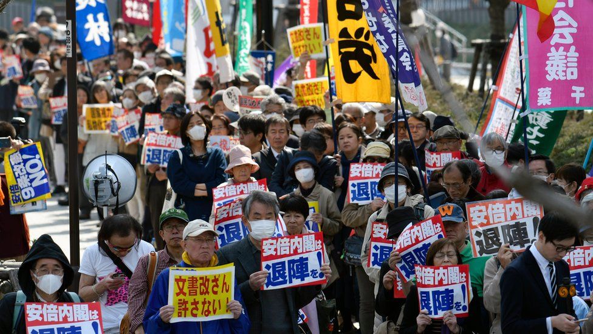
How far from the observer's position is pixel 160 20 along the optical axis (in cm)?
3822

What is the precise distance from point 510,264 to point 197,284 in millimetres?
1881

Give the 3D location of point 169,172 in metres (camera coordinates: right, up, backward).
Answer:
(-1.20, -0.05, -17.19)

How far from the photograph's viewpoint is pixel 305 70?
26.2 meters

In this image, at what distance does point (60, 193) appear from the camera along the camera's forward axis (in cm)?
3253

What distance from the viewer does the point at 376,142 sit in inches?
630

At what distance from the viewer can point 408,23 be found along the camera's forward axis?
32.9 meters

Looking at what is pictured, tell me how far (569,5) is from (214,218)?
3441 mm

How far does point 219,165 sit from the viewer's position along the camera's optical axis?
1722 centimetres

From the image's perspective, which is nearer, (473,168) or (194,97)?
(473,168)

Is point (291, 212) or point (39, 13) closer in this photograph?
point (291, 212)

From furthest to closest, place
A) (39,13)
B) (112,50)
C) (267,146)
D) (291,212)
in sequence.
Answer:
1. (39,13)
2. (112,50)
3. (267,146)
4. (291,212)

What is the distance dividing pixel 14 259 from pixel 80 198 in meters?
11.8

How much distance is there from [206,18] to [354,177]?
1020 cm

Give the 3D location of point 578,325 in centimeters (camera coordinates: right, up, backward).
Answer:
(149, -84, -961)

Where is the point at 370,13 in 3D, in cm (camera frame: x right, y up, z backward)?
(61, 128, -1509)

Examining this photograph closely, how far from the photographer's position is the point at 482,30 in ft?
230

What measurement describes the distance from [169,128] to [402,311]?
28.7ft

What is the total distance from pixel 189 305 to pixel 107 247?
1739 mm

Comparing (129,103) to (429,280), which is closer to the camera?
(429,280)

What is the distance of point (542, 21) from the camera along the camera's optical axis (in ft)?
47.6

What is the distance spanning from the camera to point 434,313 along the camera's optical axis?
10961mm

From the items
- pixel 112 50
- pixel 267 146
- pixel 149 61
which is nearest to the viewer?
pixel 267 146
